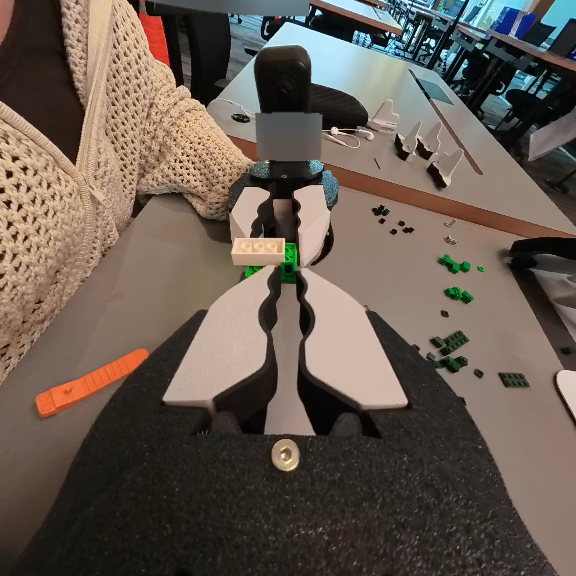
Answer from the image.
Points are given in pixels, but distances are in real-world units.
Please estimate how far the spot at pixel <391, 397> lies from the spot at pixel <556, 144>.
11.1 ft
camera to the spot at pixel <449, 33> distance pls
10.4 ft
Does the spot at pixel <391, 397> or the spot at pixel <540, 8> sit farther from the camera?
the spot at pixel <540, 8>
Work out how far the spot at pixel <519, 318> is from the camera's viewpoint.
1.1 ft
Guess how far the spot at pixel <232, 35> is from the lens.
10.0 ft
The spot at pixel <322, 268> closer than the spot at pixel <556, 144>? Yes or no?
yes
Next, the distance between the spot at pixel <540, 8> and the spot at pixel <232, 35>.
12.8 ft
